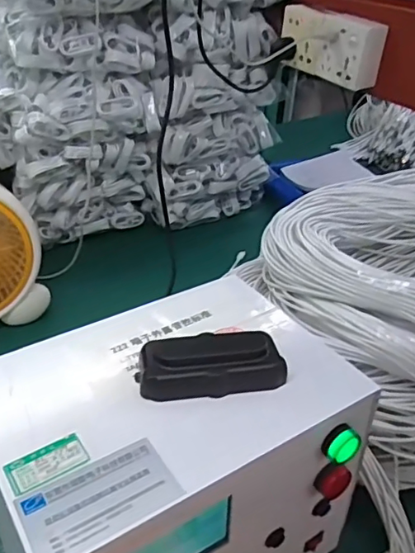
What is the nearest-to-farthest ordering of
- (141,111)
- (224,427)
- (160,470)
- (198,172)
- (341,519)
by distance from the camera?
(160,470), (224,427), (341,519), (141,111), (198,172)

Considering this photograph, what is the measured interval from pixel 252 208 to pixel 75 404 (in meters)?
0.767

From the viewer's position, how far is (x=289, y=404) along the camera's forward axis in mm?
408

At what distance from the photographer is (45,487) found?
330 millimetres

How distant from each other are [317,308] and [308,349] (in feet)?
0.394

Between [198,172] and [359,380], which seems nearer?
[359,380]

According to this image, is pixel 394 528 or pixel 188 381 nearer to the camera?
pixel 188 381

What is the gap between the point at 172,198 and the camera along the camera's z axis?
3.241 ft

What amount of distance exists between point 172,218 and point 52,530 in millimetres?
741

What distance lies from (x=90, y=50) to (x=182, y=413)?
647mm

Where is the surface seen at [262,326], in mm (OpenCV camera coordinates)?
(46, 42, 458)

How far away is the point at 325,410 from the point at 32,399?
0.703ft

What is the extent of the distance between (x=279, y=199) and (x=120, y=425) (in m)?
0.782

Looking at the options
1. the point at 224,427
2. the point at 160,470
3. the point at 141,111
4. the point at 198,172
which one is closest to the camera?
the point at 160,470

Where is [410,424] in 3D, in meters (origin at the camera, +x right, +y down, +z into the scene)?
(0.193, 0.141, 0.529)

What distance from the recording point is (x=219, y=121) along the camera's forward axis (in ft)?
3.134

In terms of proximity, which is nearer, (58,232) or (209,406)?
(209,406)

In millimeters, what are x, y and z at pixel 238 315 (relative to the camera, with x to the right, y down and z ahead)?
(27, 34, 478)

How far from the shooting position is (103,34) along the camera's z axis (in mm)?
827

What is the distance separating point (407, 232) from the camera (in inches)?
27.24

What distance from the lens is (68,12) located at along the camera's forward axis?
0.774 metres

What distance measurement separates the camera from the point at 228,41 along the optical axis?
0.888 meters

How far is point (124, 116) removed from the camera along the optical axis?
85.6 cm
